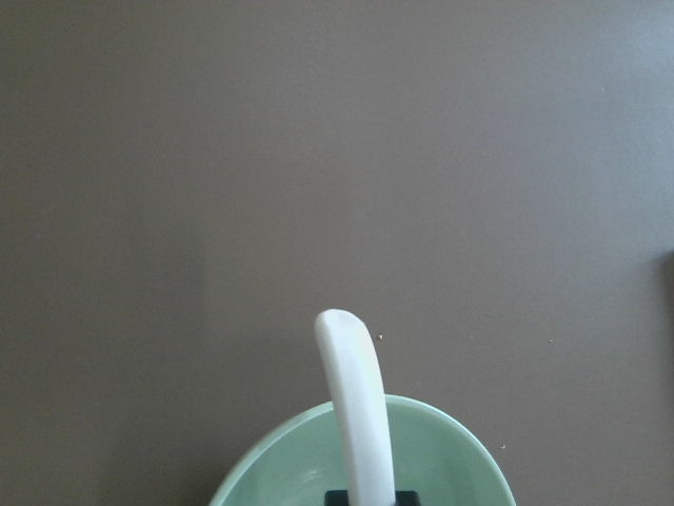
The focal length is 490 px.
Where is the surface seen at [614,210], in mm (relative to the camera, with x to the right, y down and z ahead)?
(187, -31, 330)

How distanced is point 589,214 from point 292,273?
206 millimetres

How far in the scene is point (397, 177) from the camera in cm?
27.6

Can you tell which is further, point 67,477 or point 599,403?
point 599,403

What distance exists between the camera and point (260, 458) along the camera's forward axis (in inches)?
6.84

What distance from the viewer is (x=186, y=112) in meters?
0.241

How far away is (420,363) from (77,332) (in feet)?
0.539

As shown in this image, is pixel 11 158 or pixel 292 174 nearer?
pixel 11 158

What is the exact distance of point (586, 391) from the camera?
11.56 inches

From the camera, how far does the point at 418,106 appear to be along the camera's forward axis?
290 mm

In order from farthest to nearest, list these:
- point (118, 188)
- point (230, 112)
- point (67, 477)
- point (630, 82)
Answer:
1. point (630, 82)
2. point (230, 112)
3. point (118, 188)
4. point (67, 477)

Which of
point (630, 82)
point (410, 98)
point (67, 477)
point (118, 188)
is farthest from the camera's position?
point (630, 82)

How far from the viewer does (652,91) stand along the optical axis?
367mm

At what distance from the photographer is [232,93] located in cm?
25.1

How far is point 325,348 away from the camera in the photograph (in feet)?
0.485

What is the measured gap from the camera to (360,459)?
135 millimetres

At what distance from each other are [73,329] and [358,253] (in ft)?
0.450

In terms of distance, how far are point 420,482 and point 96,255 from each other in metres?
0.176

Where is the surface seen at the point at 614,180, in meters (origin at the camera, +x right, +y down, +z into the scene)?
(0.190, -0.051, 0.335)

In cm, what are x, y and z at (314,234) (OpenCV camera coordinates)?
(-1.2, -1.1, 25.2)

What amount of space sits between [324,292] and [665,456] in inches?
9.68

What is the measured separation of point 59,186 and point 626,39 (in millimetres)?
395

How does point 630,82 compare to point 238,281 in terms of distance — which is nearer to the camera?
point 238,281
